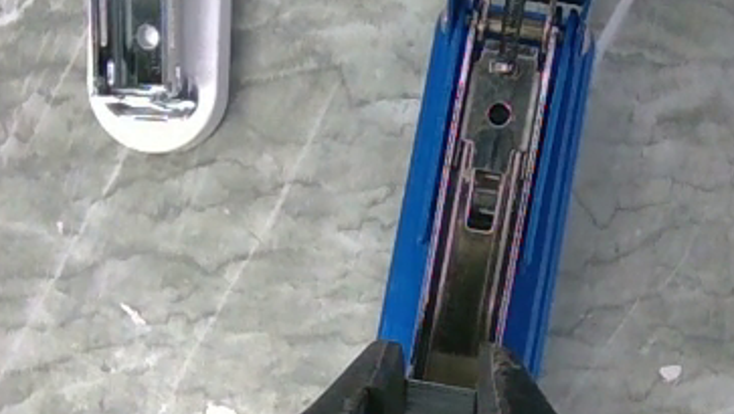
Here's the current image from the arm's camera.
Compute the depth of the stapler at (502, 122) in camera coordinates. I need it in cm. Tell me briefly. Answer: In camera coordinates, the stapler at (502, 122) has a depth of 15.5 centimeters.
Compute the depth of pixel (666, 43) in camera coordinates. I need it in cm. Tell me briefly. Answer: In camera coordinates, pixel (666, 43) has a depth of 17.4 centimeters.
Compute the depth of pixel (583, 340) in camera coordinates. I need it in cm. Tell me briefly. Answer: In camera coordinates, pixel (583, 340) has a depth of 18.0 centimeters.
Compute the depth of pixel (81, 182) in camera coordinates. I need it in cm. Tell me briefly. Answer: In camera coordinates, pixel (81, 182) has a depth of 19.8 centimeters.
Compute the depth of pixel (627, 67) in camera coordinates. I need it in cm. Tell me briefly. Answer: In camera coordinates, pixel (627, 67) has a depth of 17.6 centimeters.
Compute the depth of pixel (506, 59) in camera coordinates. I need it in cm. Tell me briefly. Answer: In camera coordinates, pixel (506, 59) has a depth of 15.2 centimeters.
